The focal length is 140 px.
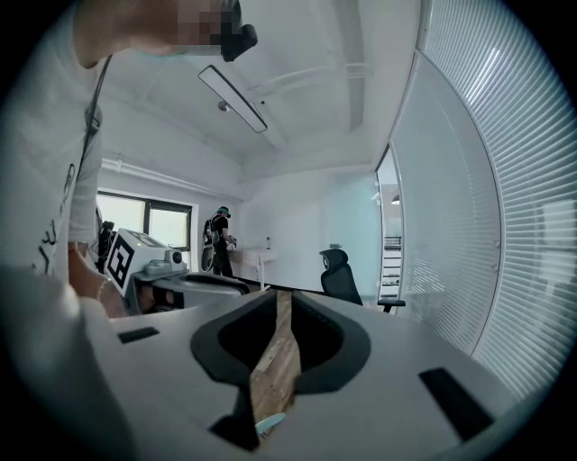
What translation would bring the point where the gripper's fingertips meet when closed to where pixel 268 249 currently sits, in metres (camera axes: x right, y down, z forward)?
(-0.419, 0.460, 2.704)

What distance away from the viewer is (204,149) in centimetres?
239.0

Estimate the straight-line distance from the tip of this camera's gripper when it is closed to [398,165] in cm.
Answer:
180.9

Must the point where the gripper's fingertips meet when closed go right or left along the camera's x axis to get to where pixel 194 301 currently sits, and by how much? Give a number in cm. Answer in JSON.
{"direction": "left", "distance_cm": 9.3}

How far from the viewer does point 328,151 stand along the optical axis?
2558 millimetres

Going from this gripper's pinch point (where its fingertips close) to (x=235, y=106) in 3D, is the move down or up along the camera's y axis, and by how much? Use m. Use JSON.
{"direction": "up", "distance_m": 1.580}

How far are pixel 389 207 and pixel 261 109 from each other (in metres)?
2.924

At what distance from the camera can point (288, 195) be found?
9.220 ft

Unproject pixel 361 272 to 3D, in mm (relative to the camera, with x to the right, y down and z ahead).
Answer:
(1317, 839, 2174)

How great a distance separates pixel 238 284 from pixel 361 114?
329.4 centimetres

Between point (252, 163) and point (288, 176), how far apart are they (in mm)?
1178

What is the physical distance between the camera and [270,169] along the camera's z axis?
120.70 inches

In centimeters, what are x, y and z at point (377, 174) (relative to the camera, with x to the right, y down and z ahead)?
(163.0, -94.5, 213.0)

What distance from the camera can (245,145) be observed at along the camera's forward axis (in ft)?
9.730

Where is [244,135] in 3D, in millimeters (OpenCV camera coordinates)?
(-973, -2019, 2618)

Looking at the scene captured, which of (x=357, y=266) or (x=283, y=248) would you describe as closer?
(x=357, y=266)

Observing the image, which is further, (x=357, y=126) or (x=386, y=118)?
(x=357, y=126)

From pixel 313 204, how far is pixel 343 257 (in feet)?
5.312

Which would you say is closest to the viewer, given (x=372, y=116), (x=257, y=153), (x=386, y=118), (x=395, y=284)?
(x=386, y=118)

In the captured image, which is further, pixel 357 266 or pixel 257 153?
pixel 257 153

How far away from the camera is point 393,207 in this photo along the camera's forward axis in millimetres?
2124

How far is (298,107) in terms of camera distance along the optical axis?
2036 millimetres

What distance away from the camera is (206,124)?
209.0cm

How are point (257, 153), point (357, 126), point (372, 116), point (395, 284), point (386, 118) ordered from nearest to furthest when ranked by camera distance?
1. point (386, 118)
2. point (372, 116)
3. point (395, 284)
4. point (357, 126)
5. point (257, 153)

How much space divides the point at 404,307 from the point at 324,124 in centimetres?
338.4

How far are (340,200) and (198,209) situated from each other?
2.825 m

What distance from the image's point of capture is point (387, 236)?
215.9cm
